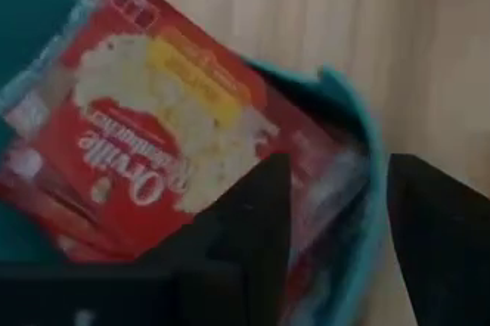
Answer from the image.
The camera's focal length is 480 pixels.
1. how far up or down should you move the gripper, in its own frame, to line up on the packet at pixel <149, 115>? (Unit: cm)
Move the gripper 3.5 cm down.
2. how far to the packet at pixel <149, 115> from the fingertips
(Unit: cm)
That's about 15.2 cm.
